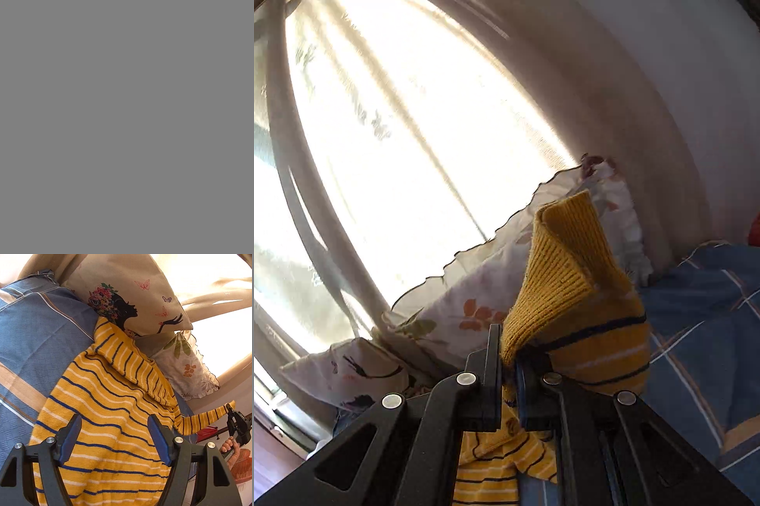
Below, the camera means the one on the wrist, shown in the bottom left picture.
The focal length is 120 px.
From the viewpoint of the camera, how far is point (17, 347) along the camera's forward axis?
0.124 meters

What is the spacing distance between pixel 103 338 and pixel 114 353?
45 mm

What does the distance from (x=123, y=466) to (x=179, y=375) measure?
19.19 inches

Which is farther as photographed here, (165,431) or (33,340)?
(33,340)

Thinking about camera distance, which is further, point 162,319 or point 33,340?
point 162,319

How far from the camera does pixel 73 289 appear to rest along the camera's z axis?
0.269 metres

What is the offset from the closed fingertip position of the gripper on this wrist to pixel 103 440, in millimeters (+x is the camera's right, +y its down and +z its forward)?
(-19, 47, 24)

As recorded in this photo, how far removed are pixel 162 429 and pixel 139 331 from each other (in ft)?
1.190

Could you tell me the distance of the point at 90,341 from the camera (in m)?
0.269

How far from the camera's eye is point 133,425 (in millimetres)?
242

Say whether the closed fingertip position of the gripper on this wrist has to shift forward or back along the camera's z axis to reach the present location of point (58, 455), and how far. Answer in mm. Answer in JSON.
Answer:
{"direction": "back", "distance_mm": 74}

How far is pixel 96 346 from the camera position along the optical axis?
0.786 feet

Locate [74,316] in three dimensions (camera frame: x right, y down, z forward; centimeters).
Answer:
(-12.8, -16.3, 25.2)

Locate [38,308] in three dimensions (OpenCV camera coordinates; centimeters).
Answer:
(-18.7, -16.2, 17.4)

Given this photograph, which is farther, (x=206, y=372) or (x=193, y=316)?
(x=206, y=372)

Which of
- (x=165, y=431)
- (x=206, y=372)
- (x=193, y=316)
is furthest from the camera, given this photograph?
(x=206, y=372)

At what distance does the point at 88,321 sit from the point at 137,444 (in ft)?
1.074

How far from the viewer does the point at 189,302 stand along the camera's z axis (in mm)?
321

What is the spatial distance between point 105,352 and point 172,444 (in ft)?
0.730

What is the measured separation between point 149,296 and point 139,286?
0.126 feet

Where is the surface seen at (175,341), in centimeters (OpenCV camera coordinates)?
(20.3, -15.4, 43.2)

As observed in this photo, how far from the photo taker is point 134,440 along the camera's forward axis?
21.5 cm

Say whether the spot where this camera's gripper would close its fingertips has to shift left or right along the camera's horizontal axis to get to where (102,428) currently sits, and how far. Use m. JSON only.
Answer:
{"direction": "left", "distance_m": 0.023}

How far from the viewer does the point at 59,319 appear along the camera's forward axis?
21.5cm

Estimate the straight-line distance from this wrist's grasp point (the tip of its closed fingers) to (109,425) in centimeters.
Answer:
6.2

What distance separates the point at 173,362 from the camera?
0.494 metres

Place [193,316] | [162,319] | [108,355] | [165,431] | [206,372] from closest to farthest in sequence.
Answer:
[165,431], [108,355], [162,319], [193,316], [206,372]
